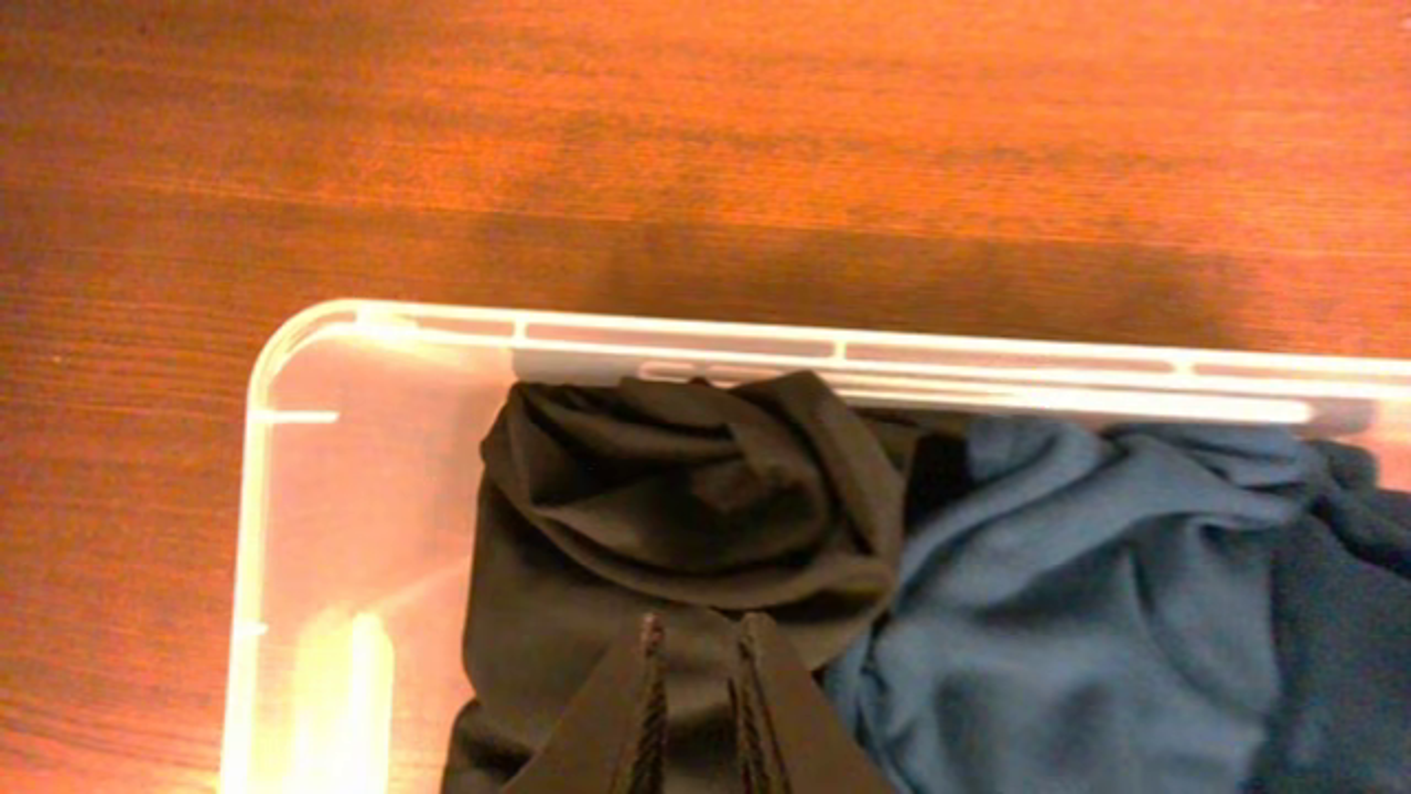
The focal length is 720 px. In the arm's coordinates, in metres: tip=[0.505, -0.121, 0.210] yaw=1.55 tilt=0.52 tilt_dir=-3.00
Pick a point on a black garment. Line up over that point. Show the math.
Black garment: pixel (693, 503)
Where the gripper would land: (740, 535)
Offset right in the picture ≈ -0.014 m
Offset up in the picture ≈ 0.010 m
Picture right, in the arm's axes = (cos(yaw), sin(yaw)) = (cos(1.55), sin(1.55)) = (0.021, 1.000)
Picture up, in the arm's axes = (-sin(yaw), cos(yaw)) = (-1.000, 0.021)
Move = offset right × picture right + offset up × picture up = -0.014 × (0.021, 1.000) + 0.010 × (-1.000, 0.021) = (-0.010, -0.014) m
Target = tip + move = (0.505, -0.121) + (-0.010, -0.014) = (0.495, -0.135) m
Length of the move = √((-0.010)² + (-0.014)²) = 0.017 m
Lined up before moving (within 0.02 m)? 0.017 < 0.02, so yes
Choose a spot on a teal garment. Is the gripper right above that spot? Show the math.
Teal garment: pixel (1061, 669)
Where the gripper would land: (740, 535)
Offset right in the picture ≈ 0.102 m
Offset up in the picture ≈ -0.042 m
Picture right, in the arm's axes = (cos(yaw), sin(yaw)) = (cos(1.55), sin(1.55)) = (0.021, 1.000)
Picture up, in the arm's axes = (-sin(yaw), cos(yaw)) = (-1.000, 0.021)
Move = offset right × picture right + offset up × picture up = 0.102 × (0.021, 1.000) + (-0.042) × (-1.000, 0.021) = (0.044, 0.101) m
Target = tip + move = (0.505, -0.121) + (0.044, 0.101) = (0.549, -0.020) m
Length of the move = √(0.044² + 0.101²) = 0.110 m
Lined up (within 0.02 m)? 0.110 ≥ 0.02, so no
